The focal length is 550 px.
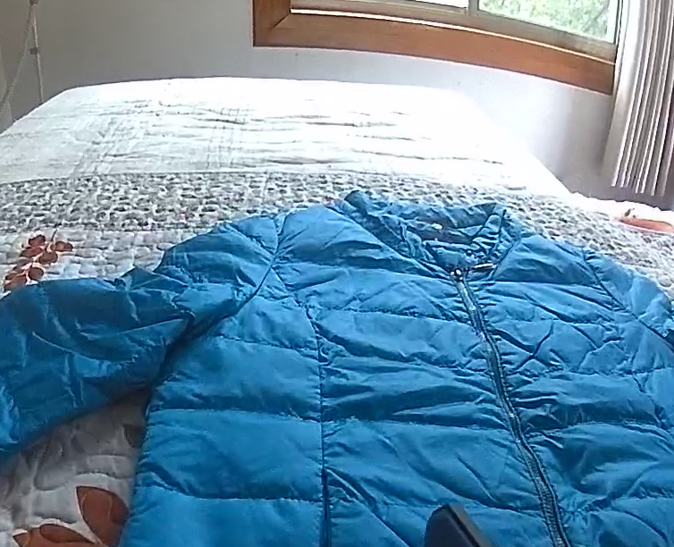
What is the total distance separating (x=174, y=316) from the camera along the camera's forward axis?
1.137 ft

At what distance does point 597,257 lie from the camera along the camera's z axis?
528mm

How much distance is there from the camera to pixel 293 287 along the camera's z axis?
0.435 metres

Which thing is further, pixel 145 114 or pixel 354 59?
pixel 354 59

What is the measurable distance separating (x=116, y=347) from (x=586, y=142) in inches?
84.25

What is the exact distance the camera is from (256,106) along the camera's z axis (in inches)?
38.94

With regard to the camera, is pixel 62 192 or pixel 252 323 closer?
pixel 252 323

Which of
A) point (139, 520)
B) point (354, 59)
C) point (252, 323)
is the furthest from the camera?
point (354, 59)

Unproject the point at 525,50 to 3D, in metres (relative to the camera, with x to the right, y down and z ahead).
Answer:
(0.735, -0.835, 1.858)

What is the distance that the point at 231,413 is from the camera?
0.301 m

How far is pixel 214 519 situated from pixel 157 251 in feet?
1.048

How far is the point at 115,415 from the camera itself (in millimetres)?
319

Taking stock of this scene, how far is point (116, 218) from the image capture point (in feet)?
1.812

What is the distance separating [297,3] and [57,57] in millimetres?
849

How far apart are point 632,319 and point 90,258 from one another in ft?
1.658

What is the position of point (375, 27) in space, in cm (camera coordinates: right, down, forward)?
(17.5, -85.6, 179.0)

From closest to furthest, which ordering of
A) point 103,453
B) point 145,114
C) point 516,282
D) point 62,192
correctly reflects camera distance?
point 103,453 < point 516,282 < point 62,192 < point 145,114

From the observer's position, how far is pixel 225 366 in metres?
0.333

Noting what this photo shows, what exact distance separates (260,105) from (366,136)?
0.790 feet

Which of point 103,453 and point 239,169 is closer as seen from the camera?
point 103,453

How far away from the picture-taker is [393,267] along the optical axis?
1.576 feet

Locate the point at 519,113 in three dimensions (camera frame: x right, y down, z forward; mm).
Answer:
(714, -616, 1959)

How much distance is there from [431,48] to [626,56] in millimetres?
787
